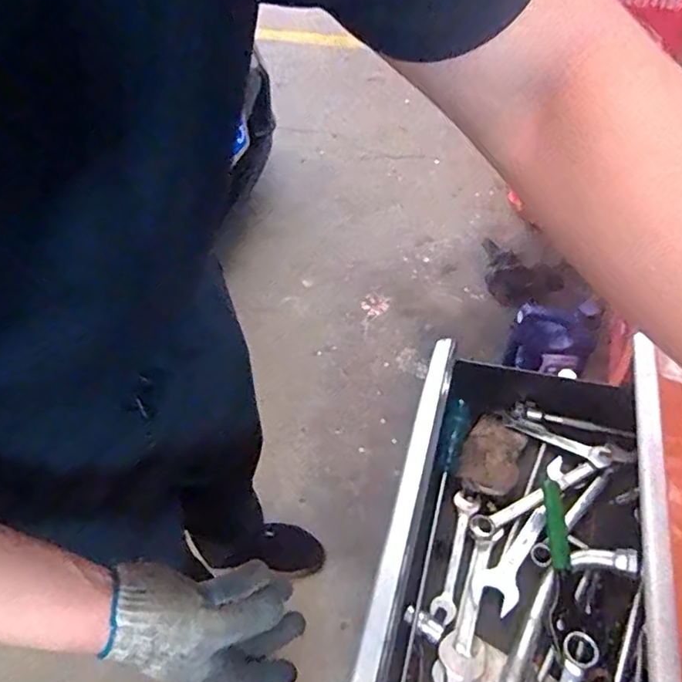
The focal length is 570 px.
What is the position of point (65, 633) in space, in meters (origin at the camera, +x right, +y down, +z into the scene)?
(-0.191, 0.204, 0.408)

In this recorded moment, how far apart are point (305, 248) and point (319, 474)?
103.6cm

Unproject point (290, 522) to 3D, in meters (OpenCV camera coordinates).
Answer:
(-0.127, 0.465, 1.463)

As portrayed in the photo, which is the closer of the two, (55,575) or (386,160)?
(55,575)

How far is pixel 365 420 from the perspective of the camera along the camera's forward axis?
1.660 meters

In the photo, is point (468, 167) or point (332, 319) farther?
point (468, 167)

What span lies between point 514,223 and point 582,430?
169.0cm

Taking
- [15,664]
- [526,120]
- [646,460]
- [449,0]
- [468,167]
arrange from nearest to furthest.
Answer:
[449,0], [526,120], [646,460], [15,664], [468,167]

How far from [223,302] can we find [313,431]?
0.951 meters

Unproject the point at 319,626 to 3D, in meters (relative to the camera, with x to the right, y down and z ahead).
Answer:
(-0.046, 0.645, 1.290)

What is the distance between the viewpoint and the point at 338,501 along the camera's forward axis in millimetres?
1504

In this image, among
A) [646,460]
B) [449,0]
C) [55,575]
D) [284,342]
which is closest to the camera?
[449,0]

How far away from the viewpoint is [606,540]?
616 millimetres

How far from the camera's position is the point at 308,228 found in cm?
237.6

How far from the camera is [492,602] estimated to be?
570 millimetres

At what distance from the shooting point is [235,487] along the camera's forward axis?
130.7 centimetres

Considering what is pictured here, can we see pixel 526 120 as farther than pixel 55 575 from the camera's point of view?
No

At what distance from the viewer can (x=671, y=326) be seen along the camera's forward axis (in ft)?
0.926

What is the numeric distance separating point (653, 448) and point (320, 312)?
155.3cm

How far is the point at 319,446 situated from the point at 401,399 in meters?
0.286

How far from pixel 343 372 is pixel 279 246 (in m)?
0.726

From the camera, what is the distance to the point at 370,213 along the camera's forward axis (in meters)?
2.425

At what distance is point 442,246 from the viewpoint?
2214 millimetres
